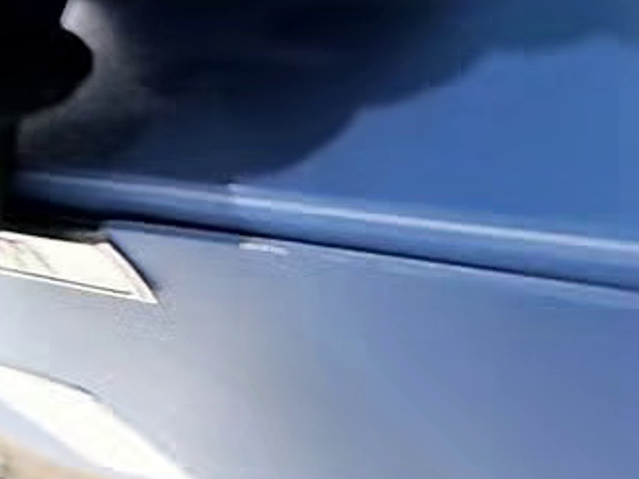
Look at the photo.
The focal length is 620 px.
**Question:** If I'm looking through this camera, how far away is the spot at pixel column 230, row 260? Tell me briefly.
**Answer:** In camera coordinates, the spot at pixel column 230, row 260 has a depth of 3.1 in.

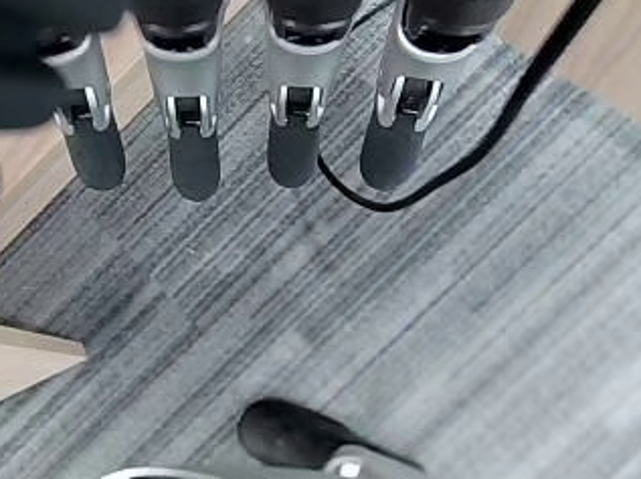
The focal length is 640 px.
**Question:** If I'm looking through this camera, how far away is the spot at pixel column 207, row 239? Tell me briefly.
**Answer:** In camera coordinates, the spot at pixel column 207, row 239 has a depth of 25.0 in.

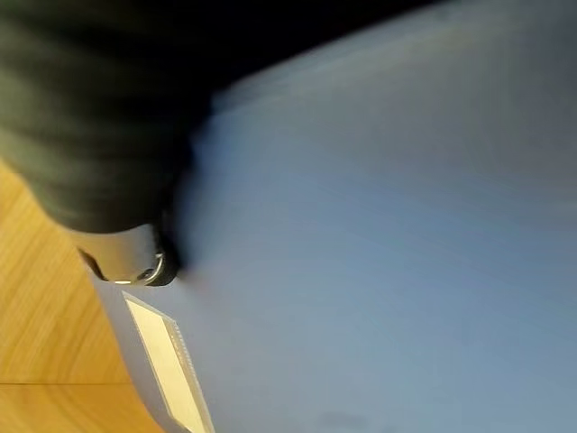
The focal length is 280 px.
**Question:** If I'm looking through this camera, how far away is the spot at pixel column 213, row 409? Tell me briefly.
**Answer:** In camera coordinates, the spot at pixel column 213, row 409 has a depth of 4.5 in.

